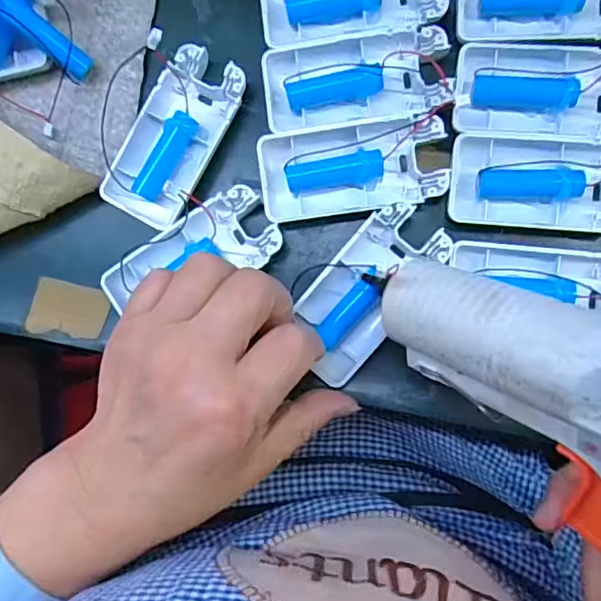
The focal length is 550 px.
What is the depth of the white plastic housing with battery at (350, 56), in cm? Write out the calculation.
Edge pixels: (262, 77), (449, 48)
Real size ≈ 9.9 cm
Size in the image = √((449 − 262)² + (77 − 48)²) = 189 px
Depth = focal length × real size ÷ size in the image = 550 × 9.9 ÷ 189 = 28.8 cm
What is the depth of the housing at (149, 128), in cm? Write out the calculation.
Edge pixels: (233, 61), (143, 223)
Real size ≈ 10.0 cm
Size in the image = √((233 − 143)² + (223 − 61)²) = 185 px
Depth = focal length × real size ÷ size in the image = 550 × 10.0 ÷ 185 = 29.7 cm
